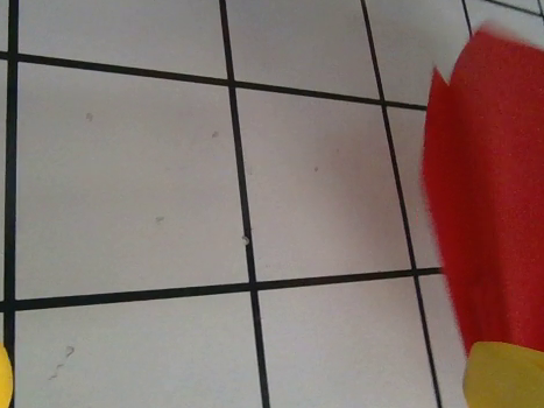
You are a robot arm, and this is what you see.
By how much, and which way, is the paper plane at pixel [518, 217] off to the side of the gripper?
Right: 11.2 cm.
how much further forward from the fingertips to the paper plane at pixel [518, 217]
9.0 cm.
